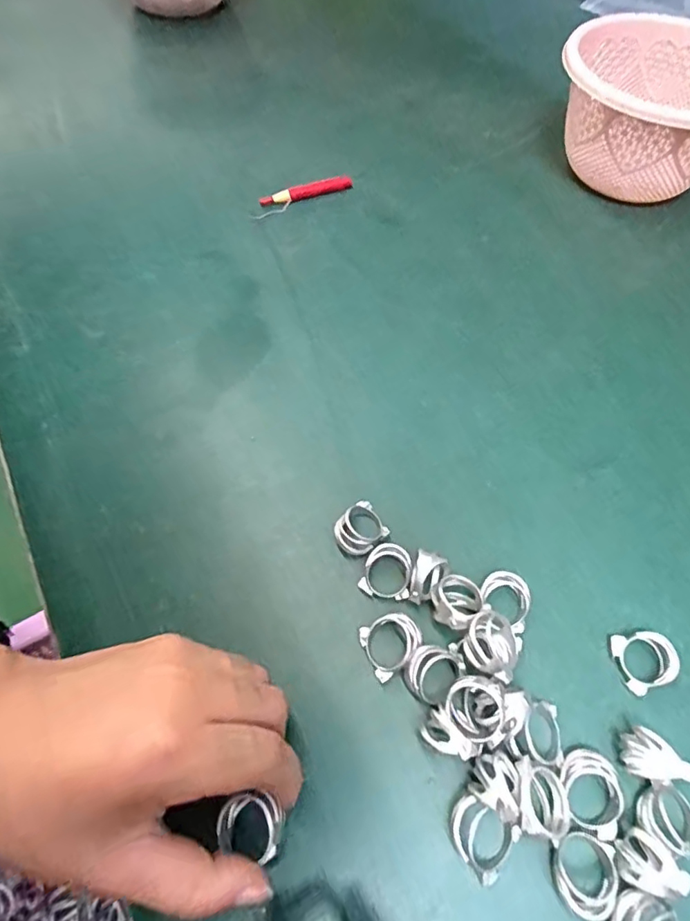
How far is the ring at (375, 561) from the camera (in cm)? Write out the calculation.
Edge pixels: (385, 542), (385, 600)
Actual size across the view ≈ 2.8 cm
Size in the image = 600 - 542 = 58 px
Focal length ≈ 520 px
Depth = focal length × actual size / size in the image = 520 × 2.8 / 58 = 25.1 cm
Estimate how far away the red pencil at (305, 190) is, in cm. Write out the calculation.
Edge pixels: (259, 203), (351, 180)
Actual size across the view ≈ 7.5 cm
Size in the image = √((351 - 259)² + (203 - 180)²) = 95 px
Depth = focal length × actual size / size in the image = 520 × 7.5 / 95 = 41.1 cm
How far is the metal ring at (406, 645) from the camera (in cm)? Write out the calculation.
Edge pixels: (367, 659), (419, 630)
Actual size across the view ≈ 2.7 cm
Size in the image = √((419 - 367)² + (659 - 630)²) = 60 px
Depth = focal length × actual size / size in the image = 520 × 2.7 / 60 = 23.4 cm
